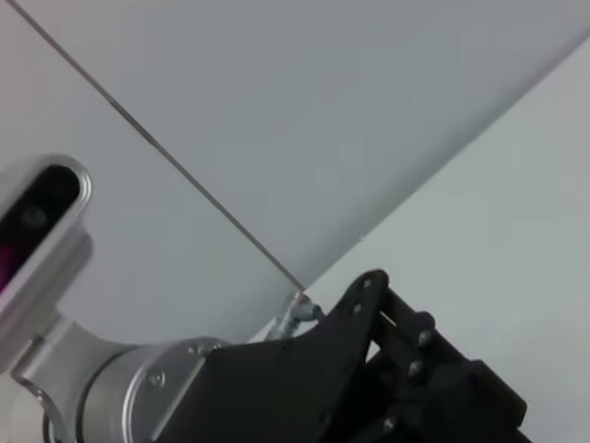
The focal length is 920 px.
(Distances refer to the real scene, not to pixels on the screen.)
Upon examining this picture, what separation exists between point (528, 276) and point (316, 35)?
25.3 centimetres

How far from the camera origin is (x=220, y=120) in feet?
2.321

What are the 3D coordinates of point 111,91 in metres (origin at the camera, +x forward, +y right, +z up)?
(0.678, -0.131, 0.094)

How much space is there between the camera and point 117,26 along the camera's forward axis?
0.660 meters

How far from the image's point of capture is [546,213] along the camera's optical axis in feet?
2.012

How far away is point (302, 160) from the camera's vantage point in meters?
0.740

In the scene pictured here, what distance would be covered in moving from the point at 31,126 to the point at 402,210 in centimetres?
28.5

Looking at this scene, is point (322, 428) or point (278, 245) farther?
point (278, 245)

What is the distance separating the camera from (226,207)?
2.426 feet

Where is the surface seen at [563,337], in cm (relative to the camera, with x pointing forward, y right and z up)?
(52.8, 15.7, -6.8)

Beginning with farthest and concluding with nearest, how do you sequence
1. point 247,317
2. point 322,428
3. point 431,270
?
point 247,317 > point 431,270 > point 322,428

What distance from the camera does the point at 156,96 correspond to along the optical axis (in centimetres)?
68.7

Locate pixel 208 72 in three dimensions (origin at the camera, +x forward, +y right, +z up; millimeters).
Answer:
(690, -64, 111)

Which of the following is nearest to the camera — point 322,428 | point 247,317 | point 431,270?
point 322,428

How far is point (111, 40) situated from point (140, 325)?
233 millimetres

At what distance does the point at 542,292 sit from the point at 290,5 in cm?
28.6

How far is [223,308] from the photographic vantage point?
773mm

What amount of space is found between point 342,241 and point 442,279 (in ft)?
0.508

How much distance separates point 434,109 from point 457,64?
41mm

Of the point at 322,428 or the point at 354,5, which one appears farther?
the point at 354,5

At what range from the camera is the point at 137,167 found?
70.5cm

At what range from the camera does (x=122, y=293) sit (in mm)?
744
